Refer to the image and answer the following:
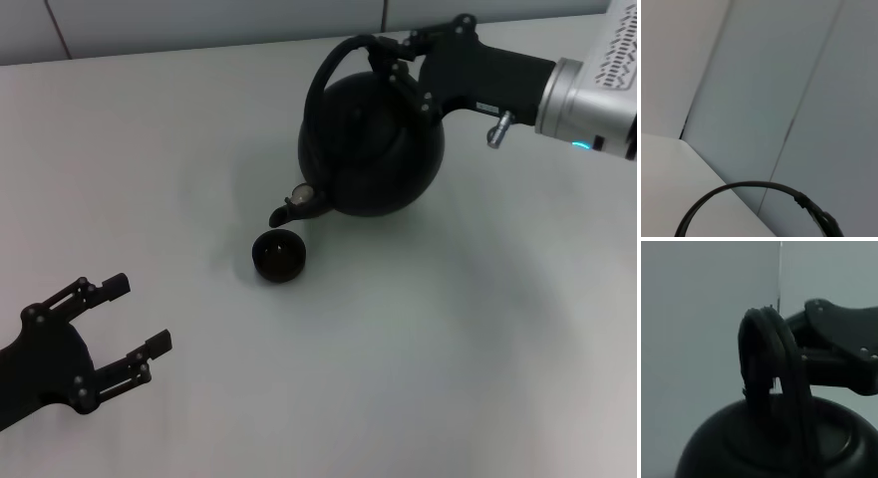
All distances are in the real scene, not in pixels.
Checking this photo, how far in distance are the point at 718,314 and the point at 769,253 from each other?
0.456 ft

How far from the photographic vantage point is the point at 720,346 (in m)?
0.839

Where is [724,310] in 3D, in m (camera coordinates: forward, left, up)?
(0.841, 0.041, 0.057)

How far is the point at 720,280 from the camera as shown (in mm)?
828

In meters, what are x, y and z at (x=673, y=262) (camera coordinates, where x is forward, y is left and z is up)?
(0.746, 0.089, 0.100)

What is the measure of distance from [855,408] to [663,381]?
0.960ft

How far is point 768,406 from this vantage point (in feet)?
1.222

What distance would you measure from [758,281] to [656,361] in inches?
8.90

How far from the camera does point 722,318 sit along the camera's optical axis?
2.755 ft

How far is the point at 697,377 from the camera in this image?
802 millimetres

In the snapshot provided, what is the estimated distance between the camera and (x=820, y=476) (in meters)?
0.343

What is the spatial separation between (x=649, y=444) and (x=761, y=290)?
27.5 cm

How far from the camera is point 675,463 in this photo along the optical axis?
77.8 cm

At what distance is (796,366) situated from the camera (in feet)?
1.112

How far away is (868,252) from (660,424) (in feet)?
1.151

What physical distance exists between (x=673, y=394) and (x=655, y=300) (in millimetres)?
105

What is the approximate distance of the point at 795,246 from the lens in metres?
0.950

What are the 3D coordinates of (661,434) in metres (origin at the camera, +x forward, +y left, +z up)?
(0.751, 0.104, -0.079)
